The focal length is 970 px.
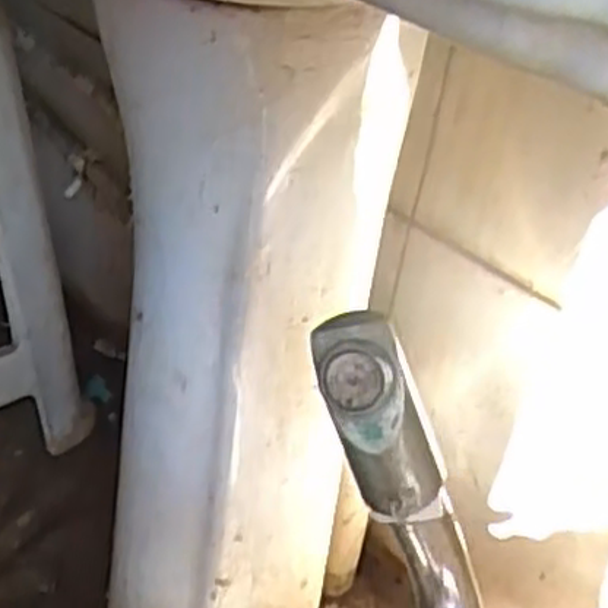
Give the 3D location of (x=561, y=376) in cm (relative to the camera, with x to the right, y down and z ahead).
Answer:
(18.2, 5.1, 71.4)

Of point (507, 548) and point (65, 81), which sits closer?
point (507, 548)

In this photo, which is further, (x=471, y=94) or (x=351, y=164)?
(x=471, y=94)

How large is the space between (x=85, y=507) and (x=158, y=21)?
0.64 metres

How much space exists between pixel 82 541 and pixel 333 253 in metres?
0.49

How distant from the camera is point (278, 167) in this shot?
1.525 ft

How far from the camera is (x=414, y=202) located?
711 millimetres

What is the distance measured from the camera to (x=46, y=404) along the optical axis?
0.95 meters

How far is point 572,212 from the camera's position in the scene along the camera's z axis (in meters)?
0.63

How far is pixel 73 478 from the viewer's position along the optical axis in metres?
0.97

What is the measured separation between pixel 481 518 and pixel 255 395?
31.8cm

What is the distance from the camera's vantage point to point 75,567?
888 mm

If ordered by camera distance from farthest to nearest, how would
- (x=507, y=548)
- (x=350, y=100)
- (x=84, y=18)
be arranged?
(x=84, y=18)
(x=507, y=548)
(x=350, y=100)

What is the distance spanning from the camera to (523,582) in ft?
2.68

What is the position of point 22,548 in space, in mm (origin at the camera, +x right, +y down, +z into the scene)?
(-263, 229, 895)

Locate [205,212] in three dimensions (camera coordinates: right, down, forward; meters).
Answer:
(-0.050, -0.046, 0.485)

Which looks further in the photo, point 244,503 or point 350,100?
point 244,503

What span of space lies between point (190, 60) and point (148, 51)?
0.03m

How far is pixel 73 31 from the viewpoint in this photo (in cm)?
93.4

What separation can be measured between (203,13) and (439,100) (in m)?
0.30

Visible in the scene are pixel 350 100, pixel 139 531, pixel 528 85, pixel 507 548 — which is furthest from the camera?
pixel 507 548

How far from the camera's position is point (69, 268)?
102.1 cm

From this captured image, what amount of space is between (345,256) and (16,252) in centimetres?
41.6
